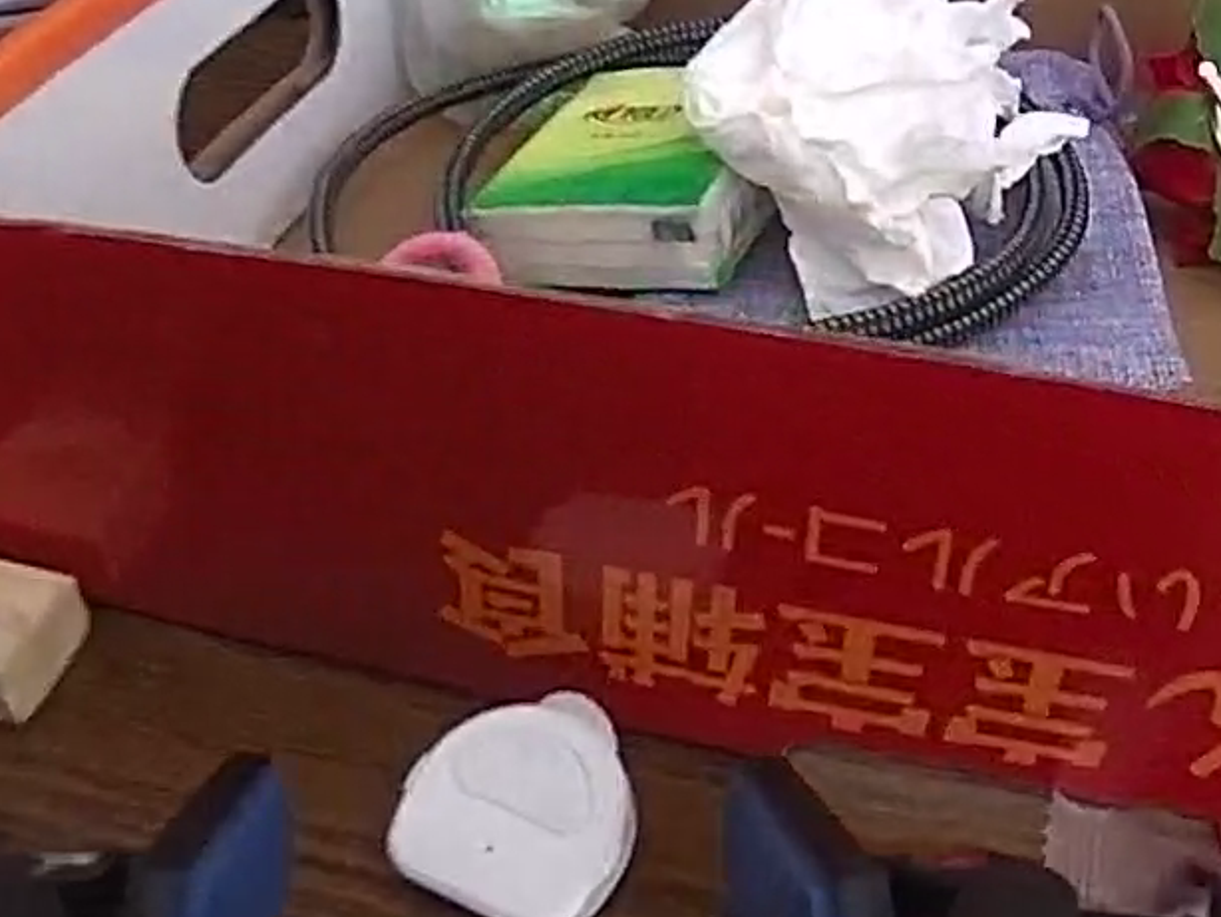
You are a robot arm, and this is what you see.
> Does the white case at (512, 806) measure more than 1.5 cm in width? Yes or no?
yes
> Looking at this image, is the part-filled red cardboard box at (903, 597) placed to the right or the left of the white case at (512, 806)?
right
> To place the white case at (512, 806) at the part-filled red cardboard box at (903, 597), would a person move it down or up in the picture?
up
